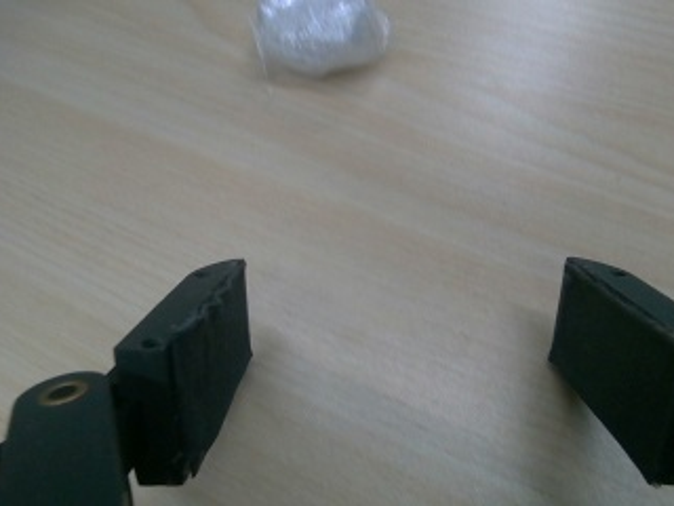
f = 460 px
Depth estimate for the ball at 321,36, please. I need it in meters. 0.158 m.
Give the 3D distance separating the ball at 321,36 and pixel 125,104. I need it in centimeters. 7.0 cm.
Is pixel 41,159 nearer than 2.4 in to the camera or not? No.
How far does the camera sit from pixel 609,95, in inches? 5.8 in.
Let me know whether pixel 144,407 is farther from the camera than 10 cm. No.
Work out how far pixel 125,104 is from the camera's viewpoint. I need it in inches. 6.2 in.
